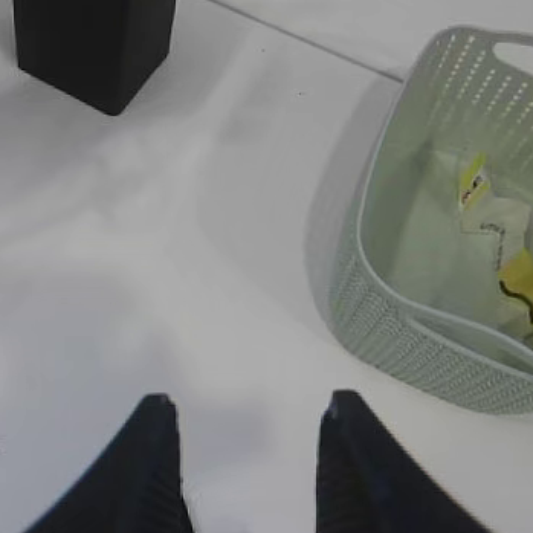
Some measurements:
<question>Moving the basket located at (373,318) the greatest distance sideways to touch a side border, which border, left or right, would it touch?</question>
<answer>left</answer>
<question>Dragging the basket located at (373,318) to the left in the image: away from the centre or toward the centre?</question>
<answer>toward the centre</answer>
